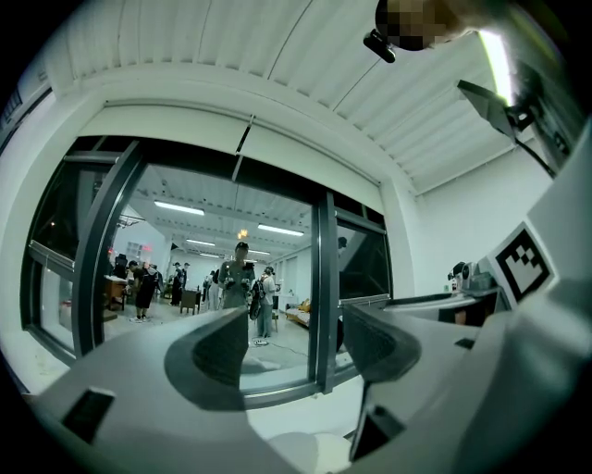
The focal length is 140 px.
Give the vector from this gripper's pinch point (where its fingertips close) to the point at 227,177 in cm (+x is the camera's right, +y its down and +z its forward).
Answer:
(-58.9, -59.0, 97.3)

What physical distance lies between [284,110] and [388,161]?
1450 millimetres

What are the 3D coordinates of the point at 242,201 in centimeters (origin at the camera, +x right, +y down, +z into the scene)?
(-110.0, -81.0, 283.2)

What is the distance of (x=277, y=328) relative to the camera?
11.522ft

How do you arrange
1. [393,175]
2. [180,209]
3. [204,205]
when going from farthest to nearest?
[204,205]
[180,209]
[393,175]

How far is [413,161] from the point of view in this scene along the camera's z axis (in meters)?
1.486

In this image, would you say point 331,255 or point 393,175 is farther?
point 393,175

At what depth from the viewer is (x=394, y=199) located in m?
1.453

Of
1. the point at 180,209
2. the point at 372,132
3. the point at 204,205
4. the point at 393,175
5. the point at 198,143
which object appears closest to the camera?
the point at 198,143

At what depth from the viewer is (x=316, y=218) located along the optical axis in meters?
1.269

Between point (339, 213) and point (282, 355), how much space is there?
2.405m

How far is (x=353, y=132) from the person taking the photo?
3.986ft

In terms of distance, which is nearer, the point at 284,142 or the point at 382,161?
the point at 284,142

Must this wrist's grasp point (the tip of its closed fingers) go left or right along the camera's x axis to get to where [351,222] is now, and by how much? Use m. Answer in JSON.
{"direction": "right", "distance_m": 0.534}

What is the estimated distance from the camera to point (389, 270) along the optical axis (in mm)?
1368

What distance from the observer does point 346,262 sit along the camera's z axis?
114.8 cm

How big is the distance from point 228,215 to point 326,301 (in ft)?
9.965

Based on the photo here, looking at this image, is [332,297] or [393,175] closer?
[332,297]

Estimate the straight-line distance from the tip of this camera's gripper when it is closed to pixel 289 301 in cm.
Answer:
546.0

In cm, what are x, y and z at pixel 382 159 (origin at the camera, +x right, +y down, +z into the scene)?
(109.0, -98.2, 141.6)

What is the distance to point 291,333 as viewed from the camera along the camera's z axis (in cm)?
313.8

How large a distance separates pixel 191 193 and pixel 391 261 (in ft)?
12.205

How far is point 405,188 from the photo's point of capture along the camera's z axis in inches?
68.69

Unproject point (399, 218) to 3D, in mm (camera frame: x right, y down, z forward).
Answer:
(1211, -244, 1379)

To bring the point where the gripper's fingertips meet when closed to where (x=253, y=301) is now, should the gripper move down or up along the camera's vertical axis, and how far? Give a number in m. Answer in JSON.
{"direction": "down", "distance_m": 1.324}

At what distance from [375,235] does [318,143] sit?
3.837 feet

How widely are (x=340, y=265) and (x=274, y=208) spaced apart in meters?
2.349
